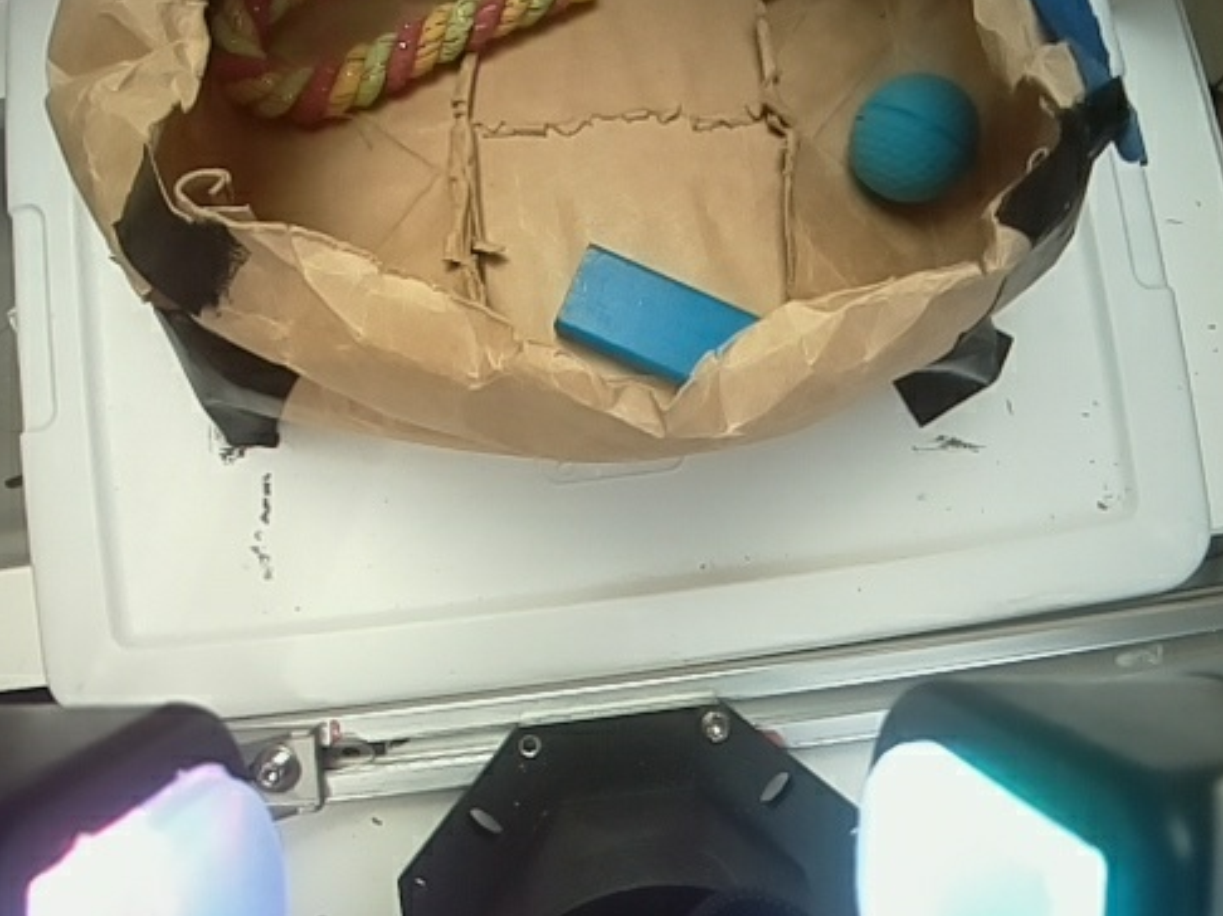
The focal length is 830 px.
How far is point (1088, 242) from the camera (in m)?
0.28
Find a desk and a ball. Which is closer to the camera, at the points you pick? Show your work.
Desk: pixel (597, 567), depth ≈ 28.0 cm
Ball: pixel (914, 132), depth ≈ 25.2 cm
Depths: 25.2 < 28.0
Closer: ball
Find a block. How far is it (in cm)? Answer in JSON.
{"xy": [650, 318], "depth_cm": 27.0}
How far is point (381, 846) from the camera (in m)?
0.28
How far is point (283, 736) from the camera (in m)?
0.28
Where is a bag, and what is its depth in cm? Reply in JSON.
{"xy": [122, 64], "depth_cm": 19.1}
